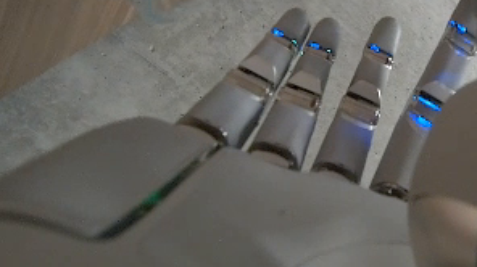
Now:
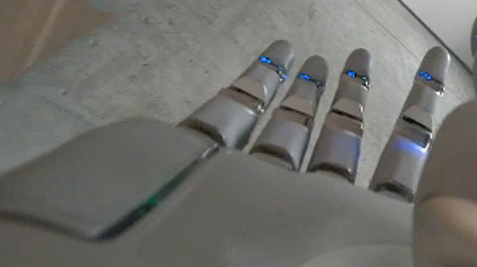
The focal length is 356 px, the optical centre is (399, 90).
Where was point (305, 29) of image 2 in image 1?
[372, 0]
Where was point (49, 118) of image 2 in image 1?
[139, 71]
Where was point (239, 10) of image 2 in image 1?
out of view
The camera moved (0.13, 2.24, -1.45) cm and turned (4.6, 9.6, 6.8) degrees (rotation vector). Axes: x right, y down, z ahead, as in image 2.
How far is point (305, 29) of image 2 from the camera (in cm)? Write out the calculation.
In image 1: (372, 0)
Lens distortion: small, but non-square pixels can throw off triangulation
Depth ≈ 95.1 cm
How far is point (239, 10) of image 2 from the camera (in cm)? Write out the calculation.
In image 1: out of view, so can't triangulate
Depth ≈ 75.2 cm
